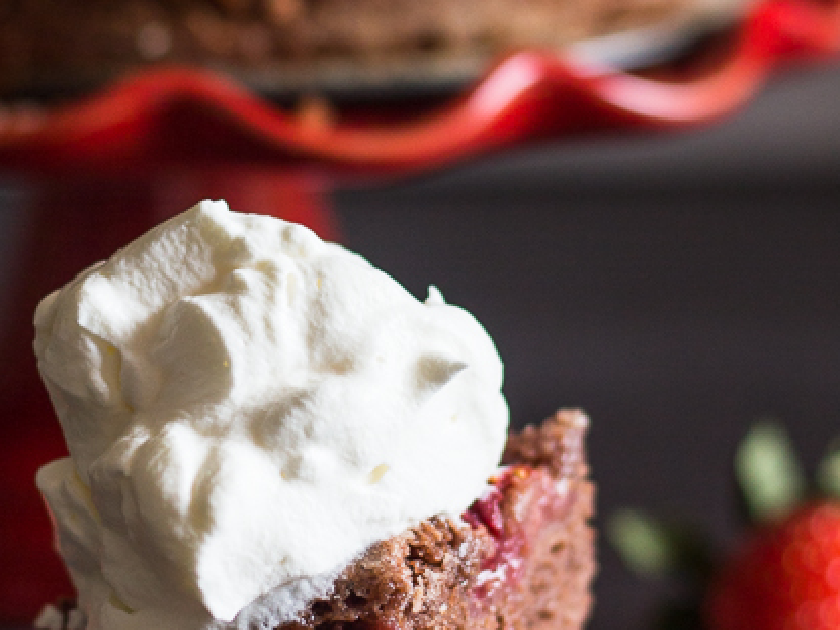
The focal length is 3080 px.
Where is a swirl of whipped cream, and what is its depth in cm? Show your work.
Position in the image: (247, 432)
Endpoints: (69, 570), (434, 290)
Span in the image = √((434 − 69)² + (570 − 290)²) = 460 px
Physical span ≈ 5.0 cm
Depth = focal length × physical span ÷ span in the image = 3080 × 5.0 ÷ 460 = 33.5 cm
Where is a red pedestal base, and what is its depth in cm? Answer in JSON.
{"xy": [3, 418], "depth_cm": 56.6}
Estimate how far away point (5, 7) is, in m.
0.494
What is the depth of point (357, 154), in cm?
47.8
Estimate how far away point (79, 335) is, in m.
0.335
